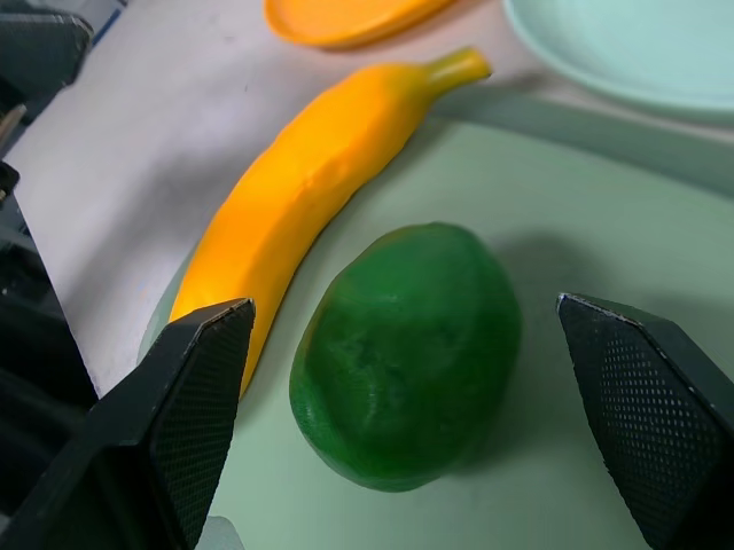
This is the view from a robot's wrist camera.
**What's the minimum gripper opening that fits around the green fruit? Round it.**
Around 0.05 m

